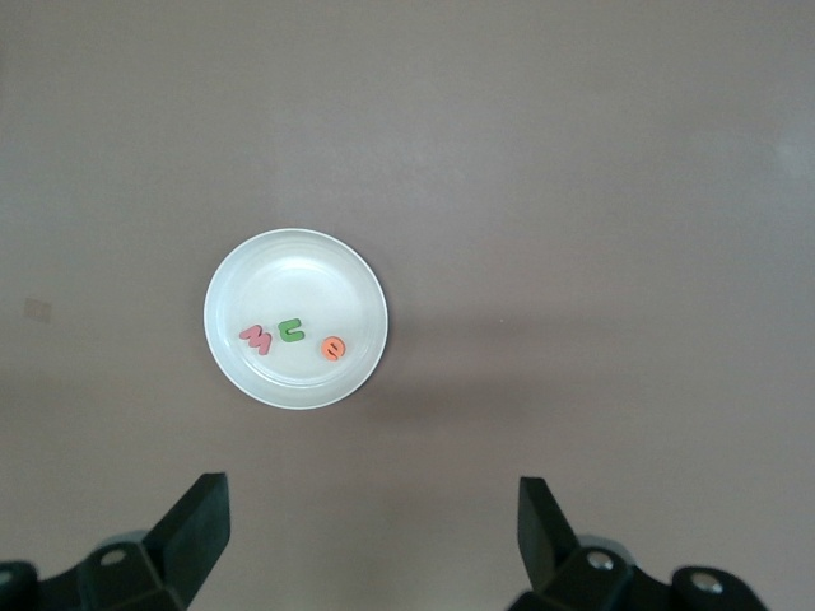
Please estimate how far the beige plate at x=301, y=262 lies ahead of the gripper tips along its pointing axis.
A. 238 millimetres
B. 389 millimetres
B
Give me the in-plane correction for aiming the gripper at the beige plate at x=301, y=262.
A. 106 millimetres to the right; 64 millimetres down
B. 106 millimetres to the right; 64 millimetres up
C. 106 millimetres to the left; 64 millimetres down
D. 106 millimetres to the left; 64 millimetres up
D
